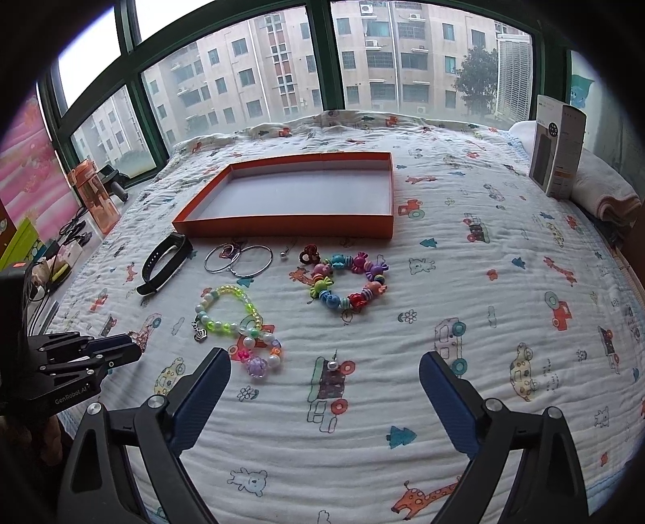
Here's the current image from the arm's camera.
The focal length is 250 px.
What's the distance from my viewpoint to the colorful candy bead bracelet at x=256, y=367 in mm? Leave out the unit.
170
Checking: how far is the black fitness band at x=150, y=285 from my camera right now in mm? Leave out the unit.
244
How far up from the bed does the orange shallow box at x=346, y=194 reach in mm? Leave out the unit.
30
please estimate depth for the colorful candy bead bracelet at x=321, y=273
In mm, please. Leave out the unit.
228
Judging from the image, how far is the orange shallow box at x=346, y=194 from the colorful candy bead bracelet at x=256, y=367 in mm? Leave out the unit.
254
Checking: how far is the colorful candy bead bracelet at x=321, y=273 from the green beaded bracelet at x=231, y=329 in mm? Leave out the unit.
95
